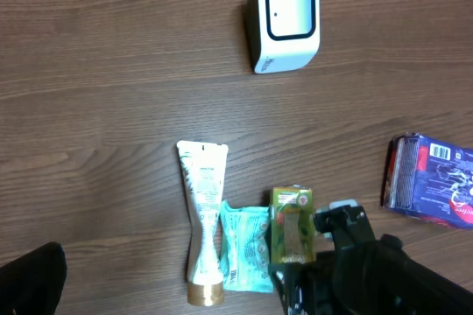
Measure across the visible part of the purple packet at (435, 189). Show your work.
Actual size ≈ 11.9 cm
Endpoints: (429, 220), (445, 142)
Size in the image = sqrt((445 - 429)^2 + (220 - 142)^2) = 80 px
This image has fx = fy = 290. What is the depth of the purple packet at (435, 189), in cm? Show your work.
Distance = focal length * actual size / size in the image = 290 * 11.9 / 80 = 43.1 cm
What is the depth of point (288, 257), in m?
0.379
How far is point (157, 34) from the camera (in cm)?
42.4
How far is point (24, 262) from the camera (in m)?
0.078
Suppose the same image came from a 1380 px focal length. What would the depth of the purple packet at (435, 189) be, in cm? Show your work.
Distance = focal length * actual size / size in the image = 1380 * 11.9 / 80 = 205.3 cm
